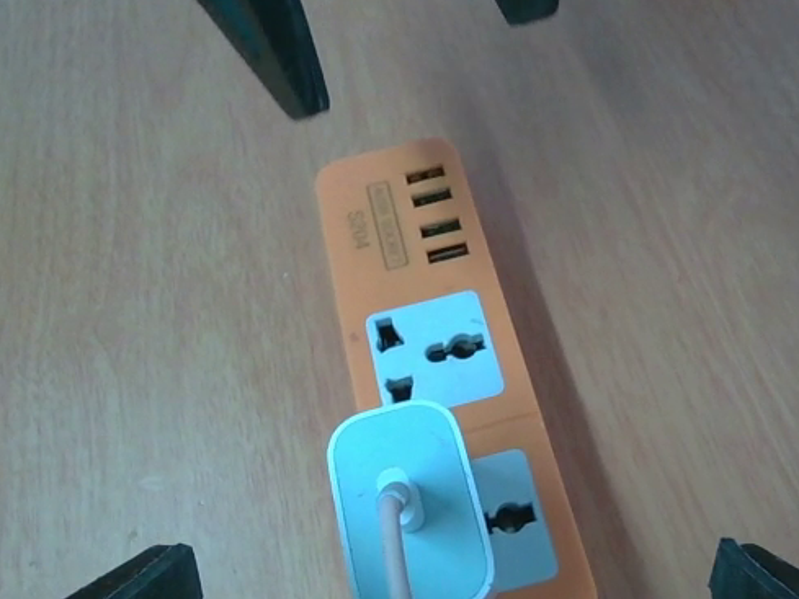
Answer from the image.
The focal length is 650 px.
Q: From the camera's view, does the white plug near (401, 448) sit left or right of the gripper?
A) right B) left
A: B) left
Q: In the image, which vertical direction moves the gripper toward the orange power strip?
A) down B) up
A: B) up
Q: In the direction the gripper is pointing, would moving 9 inches take the fingertips beyond the orange power strip?
A) No B) Yes
A: B) Yes
Q: To be placed on the orange power strip, does the white plug have to go down or up in the frame?
A) down B) up
A: B) up
Q: When the orange power strip is the comparison point, does the white plug sit closer to the camera or farther from it?
A) farther B) closer
A: B) closer
Q: In image coordinates, is the end effector's position left of the orange power strip?
A) Yes B) No
A: B) No
